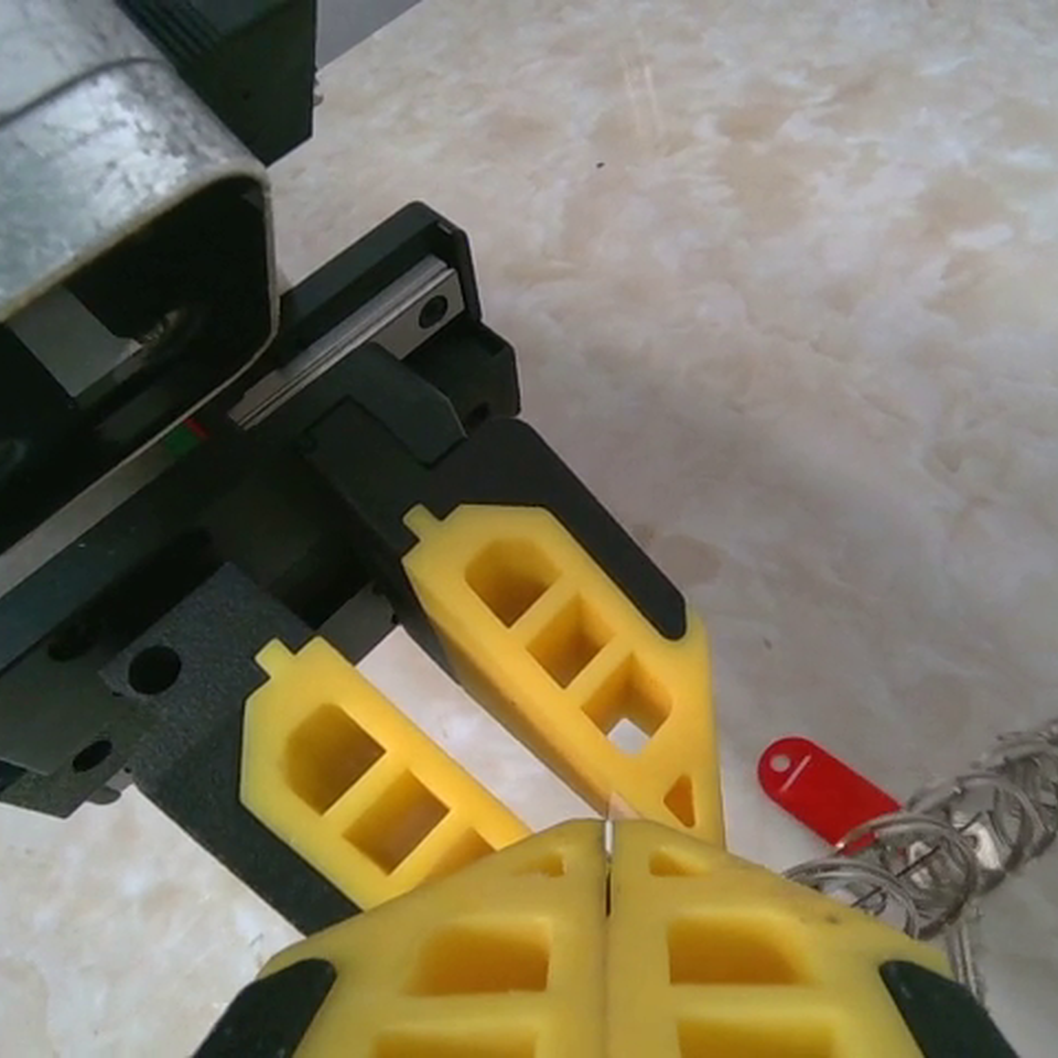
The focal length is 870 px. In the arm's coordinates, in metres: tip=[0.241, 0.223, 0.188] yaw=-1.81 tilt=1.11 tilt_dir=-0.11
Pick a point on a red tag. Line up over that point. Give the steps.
Red tag: pixel (827, 790)
Spot straight below the gripper: (775, 1048)
Error right in the picture ≈ 0.024 m
Error up in the picture ≈ 0.066 m
Picture right, in the arm's axes = (cos(yaw), sin(yaw)) = (cos(-1.81), sin(-1.81)) = (-0.237, -0.972)
Picture up, in the arm's axes = (-sin(yaw), cos(yaw)) = (0.972, -0.237)
Move = error right × picture right + error up × picture up = 0.024 × (-0.237, -0.972) + 0.066 × (0.972, -0.237) = (0.058, -0.039) m
New position = tip + move = (0.241, 0.223) + (0.058, -0.039) = (0.299, 0.184) m
Length of the move = √(0.058² + (-0.039)²) = 0.070 m
Lined up to begin with (within 0.02 m)? 0.070 ≥ 0.02, so no
